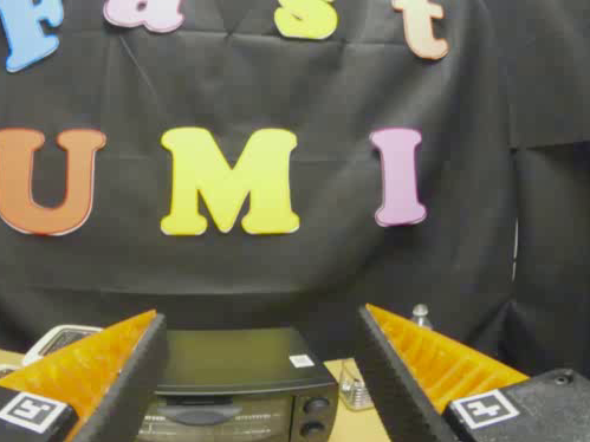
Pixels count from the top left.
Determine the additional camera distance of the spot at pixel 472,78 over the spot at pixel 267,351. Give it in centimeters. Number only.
52.4

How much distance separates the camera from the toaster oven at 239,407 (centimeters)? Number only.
46.0

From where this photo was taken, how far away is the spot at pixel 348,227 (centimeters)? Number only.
101.9

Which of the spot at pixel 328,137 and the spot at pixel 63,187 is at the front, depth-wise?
spot at pixel 63,187

